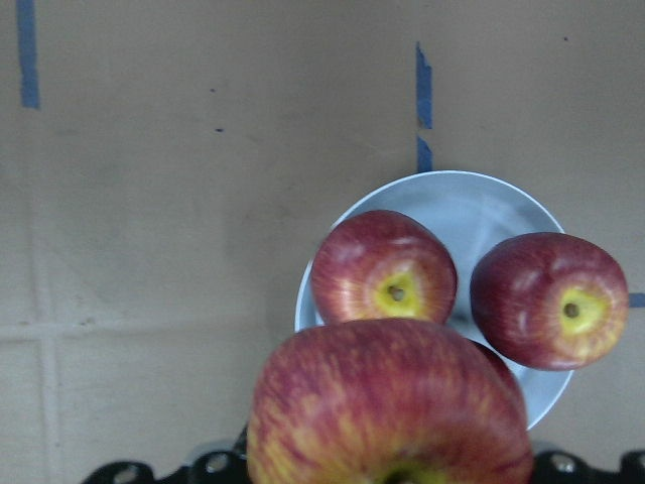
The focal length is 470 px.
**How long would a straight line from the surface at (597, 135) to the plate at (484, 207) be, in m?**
Around 0.09 m.

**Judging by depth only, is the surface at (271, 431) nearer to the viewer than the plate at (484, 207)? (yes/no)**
yes

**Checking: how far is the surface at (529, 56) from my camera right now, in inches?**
The camera is 12 in from the surface at (529, 56).

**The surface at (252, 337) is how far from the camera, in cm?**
Depth: 29 cm.

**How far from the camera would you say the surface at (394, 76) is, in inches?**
That's 11 in.

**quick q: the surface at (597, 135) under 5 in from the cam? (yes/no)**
no

